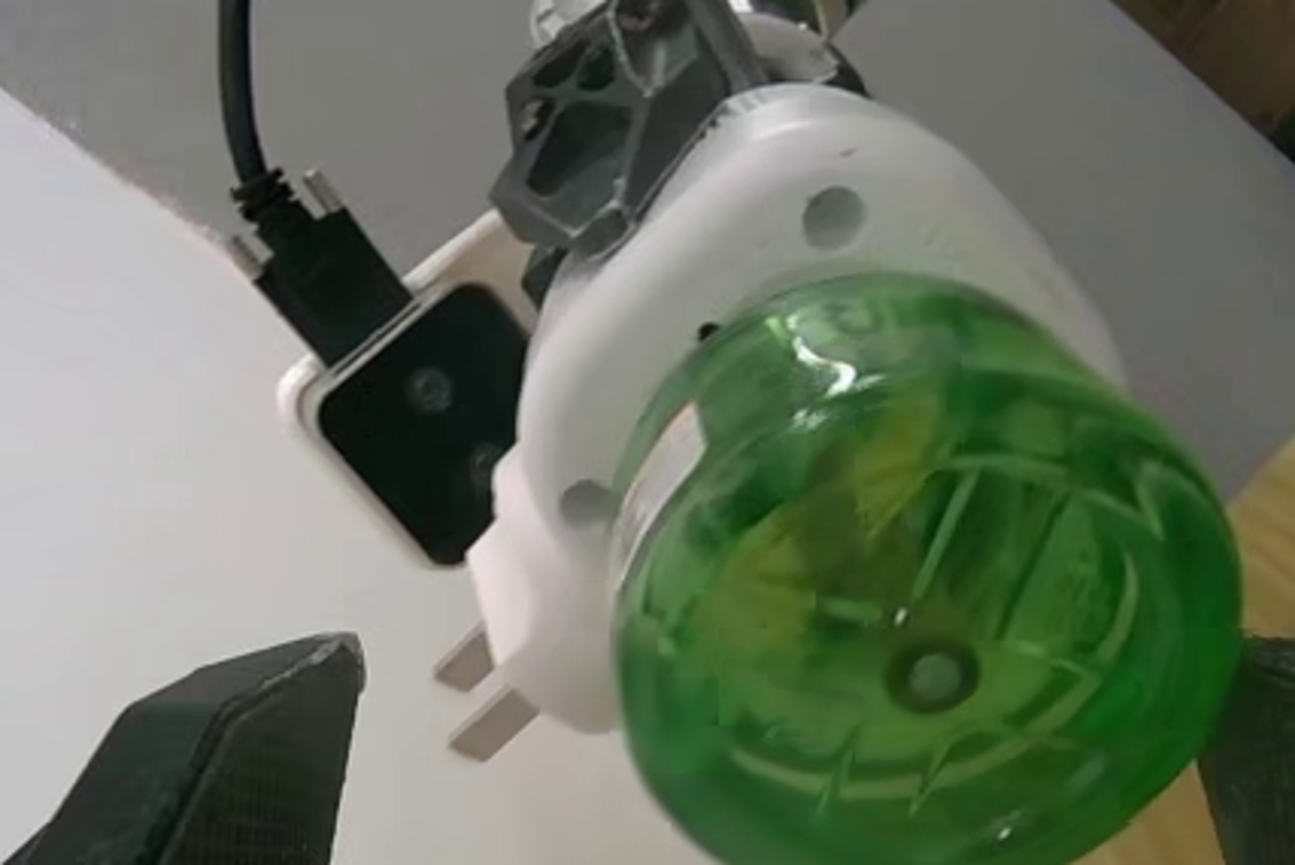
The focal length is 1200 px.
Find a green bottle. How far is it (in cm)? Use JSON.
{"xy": [929, 593], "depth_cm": 8.4}
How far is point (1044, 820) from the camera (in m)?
0.090
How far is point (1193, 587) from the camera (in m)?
0.083
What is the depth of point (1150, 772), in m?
0.088
